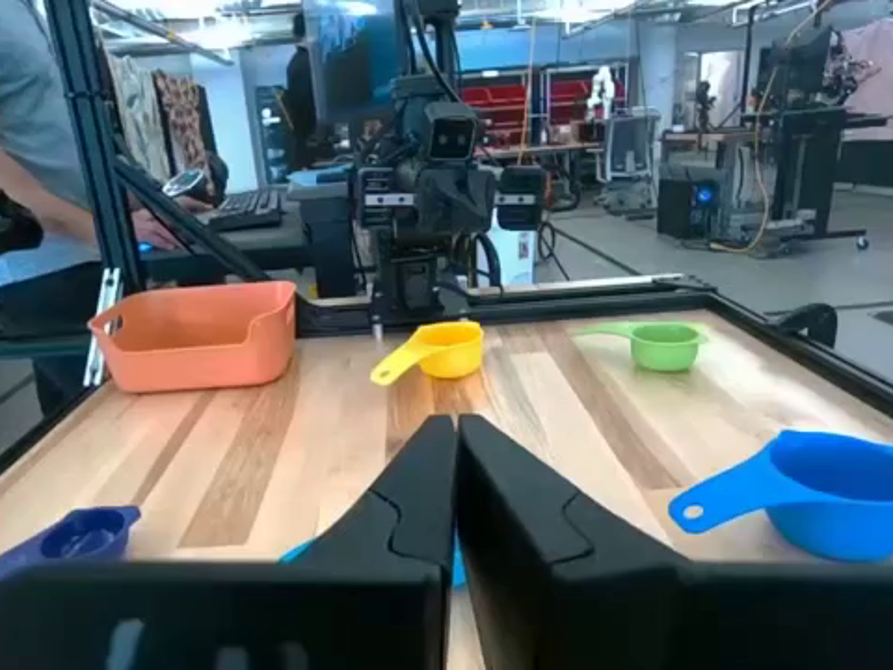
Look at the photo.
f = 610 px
Across and up/down, how far is the blue measuring cup near (856, 522) from where the TCP is pointing?
[a] 23.3 cm right / 14.6 cm up [b] 23.3 cm right / 14.6 cm down [c] 23.3 cm left / 14.6 cm up [d] 23.3 cm left / 14.6 cm down
Answer: [b]
how much further forward from the gripper tips to the blue measuring cup near (856, 522)
[a] 10.0 cm [b] 16.9 cm
Answer: [b]
